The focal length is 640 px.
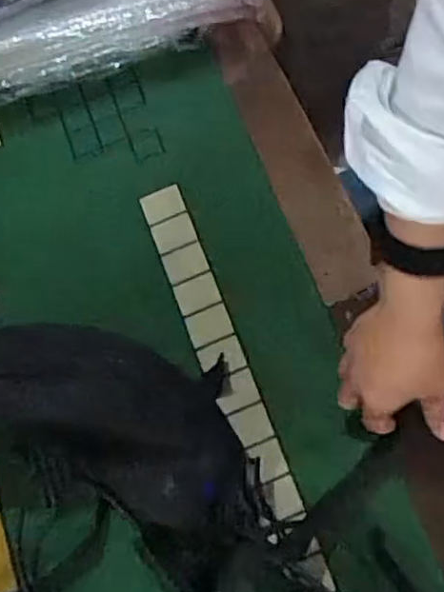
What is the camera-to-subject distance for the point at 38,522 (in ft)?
1.868

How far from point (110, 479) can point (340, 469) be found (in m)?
0.190

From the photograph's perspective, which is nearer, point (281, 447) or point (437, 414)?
point (437, 414)

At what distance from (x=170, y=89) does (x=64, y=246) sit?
182 mm

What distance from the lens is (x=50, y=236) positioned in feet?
2.004

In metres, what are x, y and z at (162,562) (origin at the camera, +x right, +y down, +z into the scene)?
(-0.046, 0.203, 0.557)

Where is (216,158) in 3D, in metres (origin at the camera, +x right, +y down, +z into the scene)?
(-0.005, -0.135, 0.606)

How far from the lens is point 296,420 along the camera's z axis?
57.6cm

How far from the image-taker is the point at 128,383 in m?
0.573

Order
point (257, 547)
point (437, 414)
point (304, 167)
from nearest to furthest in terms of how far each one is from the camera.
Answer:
point (437, 414) → point (257, 547) → point (304, 167)

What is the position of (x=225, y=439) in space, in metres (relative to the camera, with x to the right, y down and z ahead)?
(0.003, 0.115, 0.569)

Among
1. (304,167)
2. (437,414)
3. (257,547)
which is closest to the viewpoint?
(437,414)

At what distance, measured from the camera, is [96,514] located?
1.853ft

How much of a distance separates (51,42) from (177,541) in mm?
442

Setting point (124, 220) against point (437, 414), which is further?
point (124, 220)

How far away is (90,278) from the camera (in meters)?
0.601

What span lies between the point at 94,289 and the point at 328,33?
606 mm

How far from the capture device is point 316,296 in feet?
1.927

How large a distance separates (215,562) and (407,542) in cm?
15.1

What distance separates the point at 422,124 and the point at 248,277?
28.4 cm

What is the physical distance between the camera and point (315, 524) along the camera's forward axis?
55.4 cm

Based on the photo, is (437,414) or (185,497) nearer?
(437,414)

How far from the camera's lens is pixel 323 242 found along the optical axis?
0.594 meters
